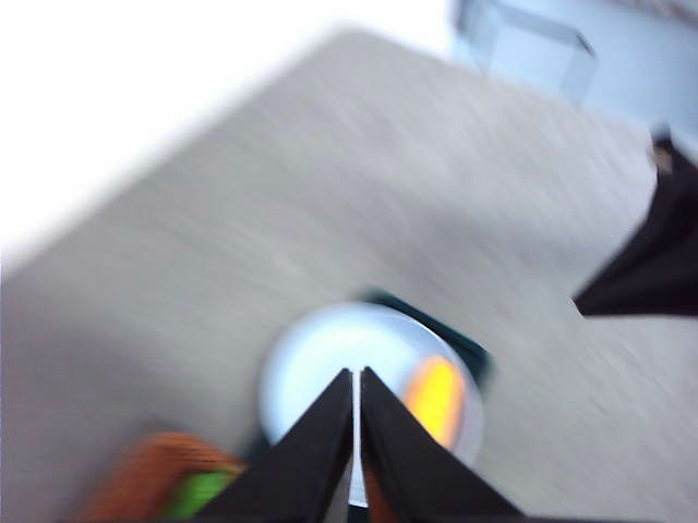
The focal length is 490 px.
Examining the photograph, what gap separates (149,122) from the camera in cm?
72.1

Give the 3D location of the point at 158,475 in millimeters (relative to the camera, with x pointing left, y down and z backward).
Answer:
(169, 182, -425)

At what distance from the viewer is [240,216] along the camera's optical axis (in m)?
0.682

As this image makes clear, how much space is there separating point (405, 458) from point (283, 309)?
1.705 feet

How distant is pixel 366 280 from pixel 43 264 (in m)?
0.400

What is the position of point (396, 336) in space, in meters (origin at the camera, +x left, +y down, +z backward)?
(-0.045, 0.085, -0.567)

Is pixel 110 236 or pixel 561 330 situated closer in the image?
pixel 561 330

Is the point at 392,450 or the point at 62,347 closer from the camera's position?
the point at 392,450

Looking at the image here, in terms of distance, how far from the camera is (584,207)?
724 mm

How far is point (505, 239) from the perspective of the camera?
67.9 centimetres

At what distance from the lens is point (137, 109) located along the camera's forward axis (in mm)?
692

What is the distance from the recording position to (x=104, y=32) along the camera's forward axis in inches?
23.30

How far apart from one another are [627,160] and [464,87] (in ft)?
0.992

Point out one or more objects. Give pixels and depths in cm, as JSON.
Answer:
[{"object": "blurred plate", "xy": [316, 360], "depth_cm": 54.5}]

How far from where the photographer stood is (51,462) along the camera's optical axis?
0.464 meters

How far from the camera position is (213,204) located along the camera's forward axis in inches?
27.25

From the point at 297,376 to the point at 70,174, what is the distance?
404 mm

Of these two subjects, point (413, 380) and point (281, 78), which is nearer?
point (413, 380)
